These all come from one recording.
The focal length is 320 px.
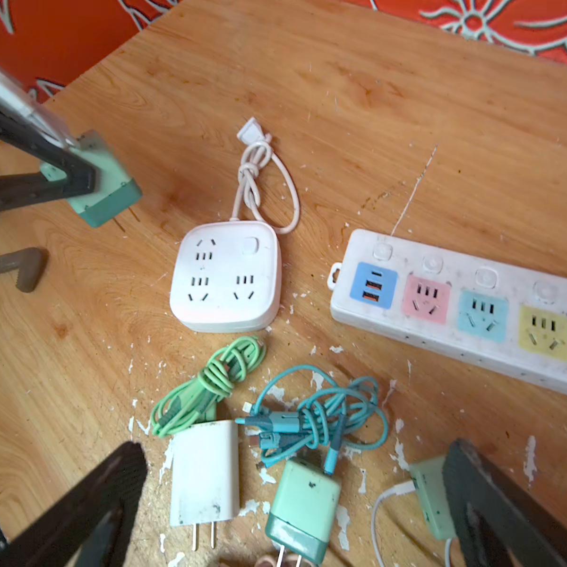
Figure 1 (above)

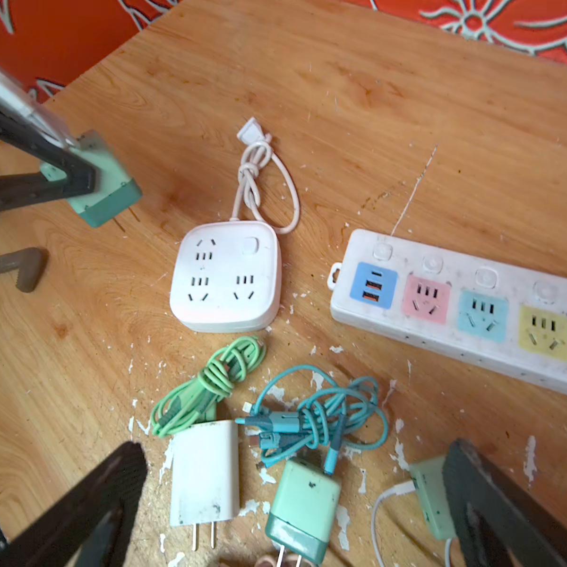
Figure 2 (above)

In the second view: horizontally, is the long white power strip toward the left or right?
right

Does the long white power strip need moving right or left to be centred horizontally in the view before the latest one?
left

